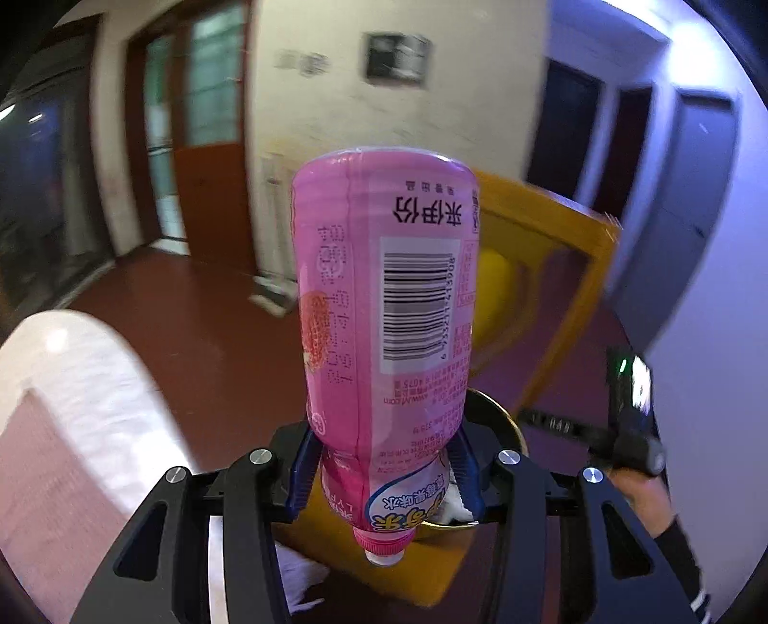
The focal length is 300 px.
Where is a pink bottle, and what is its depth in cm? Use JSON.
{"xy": [385, 224], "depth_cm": 6.4}
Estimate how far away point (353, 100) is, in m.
0.980
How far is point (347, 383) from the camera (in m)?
0.077
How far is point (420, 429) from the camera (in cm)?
8.1
